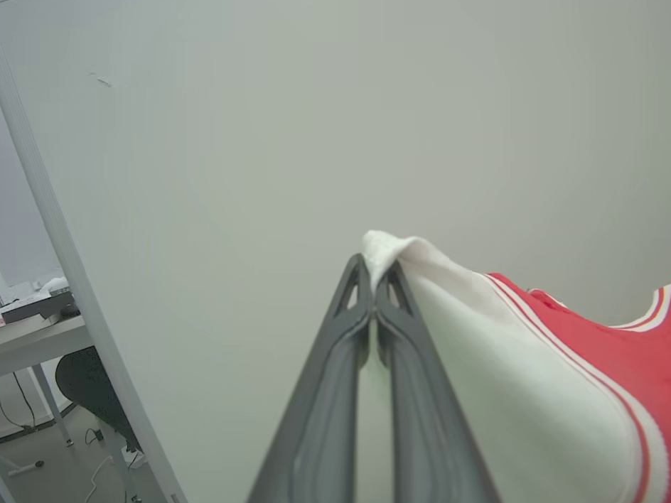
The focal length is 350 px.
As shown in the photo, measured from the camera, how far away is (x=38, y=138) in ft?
1.505

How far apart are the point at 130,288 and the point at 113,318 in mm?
52

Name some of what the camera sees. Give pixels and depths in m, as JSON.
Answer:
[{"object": "white wall panel", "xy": [330, 138], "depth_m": 0.479}]

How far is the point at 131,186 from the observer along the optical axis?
1.542 feet

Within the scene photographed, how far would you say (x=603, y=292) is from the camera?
54.8 centimetres

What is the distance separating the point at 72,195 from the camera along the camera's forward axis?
47.1 cm

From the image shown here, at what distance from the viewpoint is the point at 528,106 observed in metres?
0.500

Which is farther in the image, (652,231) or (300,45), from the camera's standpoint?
(652,231)

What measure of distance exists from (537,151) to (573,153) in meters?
0.061

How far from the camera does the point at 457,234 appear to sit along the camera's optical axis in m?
0.520

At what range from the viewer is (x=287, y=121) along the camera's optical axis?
47.0 cm

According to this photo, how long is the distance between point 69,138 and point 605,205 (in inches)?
31.11

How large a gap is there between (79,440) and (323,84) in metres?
2.226

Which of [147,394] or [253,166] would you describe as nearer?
[253,166]

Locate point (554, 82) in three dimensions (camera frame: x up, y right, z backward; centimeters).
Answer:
(26.2, 33.9, -49.8)

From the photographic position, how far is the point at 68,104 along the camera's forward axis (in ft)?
1.462

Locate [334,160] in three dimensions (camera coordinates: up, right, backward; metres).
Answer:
(0.128, 0.000, -0.483)
